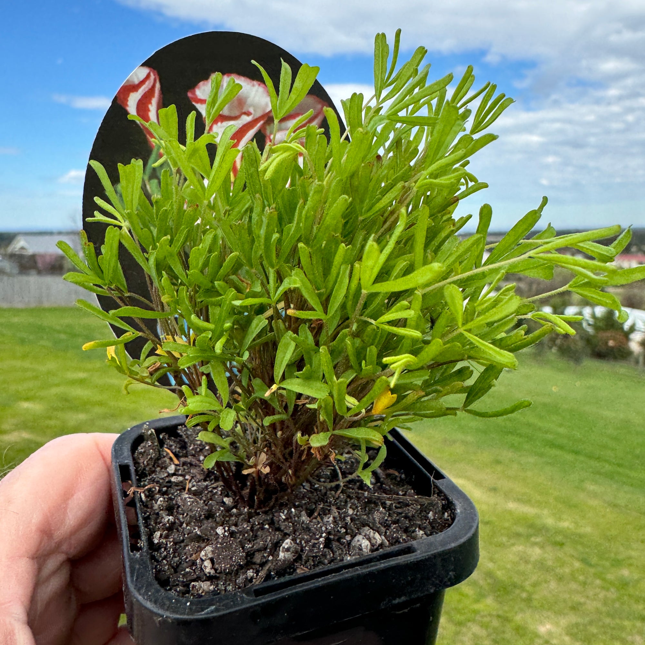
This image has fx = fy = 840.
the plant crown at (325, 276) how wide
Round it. 14 cm.
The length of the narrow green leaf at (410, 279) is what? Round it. 2 cm.
